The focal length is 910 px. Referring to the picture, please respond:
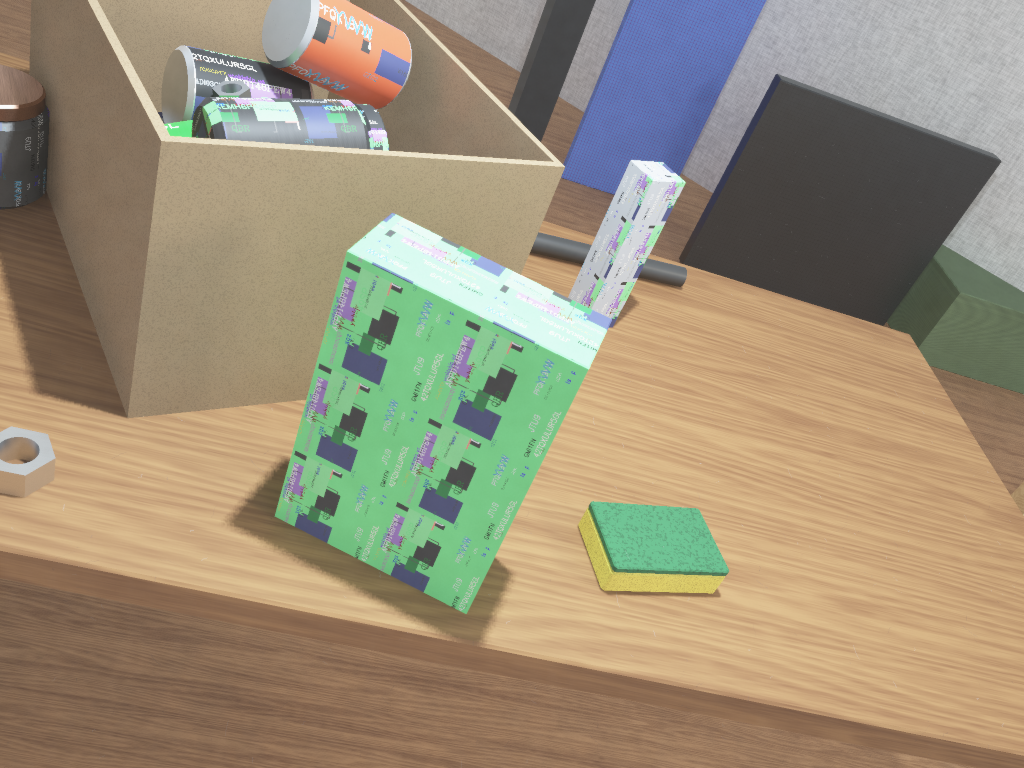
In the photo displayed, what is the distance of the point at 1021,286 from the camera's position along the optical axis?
3492mm

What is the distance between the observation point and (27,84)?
2.515 feet

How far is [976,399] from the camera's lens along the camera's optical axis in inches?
132.84

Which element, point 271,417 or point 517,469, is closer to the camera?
point 517,469

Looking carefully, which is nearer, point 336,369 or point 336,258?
point 336,369

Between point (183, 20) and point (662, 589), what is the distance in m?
0.687

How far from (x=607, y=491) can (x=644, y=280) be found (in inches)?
15.64

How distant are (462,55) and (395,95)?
3.802 metres

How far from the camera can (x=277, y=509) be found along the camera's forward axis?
0.625m

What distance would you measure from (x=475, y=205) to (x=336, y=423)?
0.210 meters

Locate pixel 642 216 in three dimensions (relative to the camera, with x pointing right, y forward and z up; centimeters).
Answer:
(12.6, 88.2, 16.2)

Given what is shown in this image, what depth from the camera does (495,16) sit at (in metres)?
4.448

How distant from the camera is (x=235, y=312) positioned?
0.637 meters

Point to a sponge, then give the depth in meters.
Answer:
(651,548), 0.692 meters

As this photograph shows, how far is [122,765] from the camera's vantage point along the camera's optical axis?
4.516 feet

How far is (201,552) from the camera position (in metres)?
0.587

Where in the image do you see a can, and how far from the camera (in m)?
[338,49], 0.747 m

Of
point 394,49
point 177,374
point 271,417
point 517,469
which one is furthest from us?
point 394,49

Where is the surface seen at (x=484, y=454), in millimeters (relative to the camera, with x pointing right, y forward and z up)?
(-16, 545, -42)
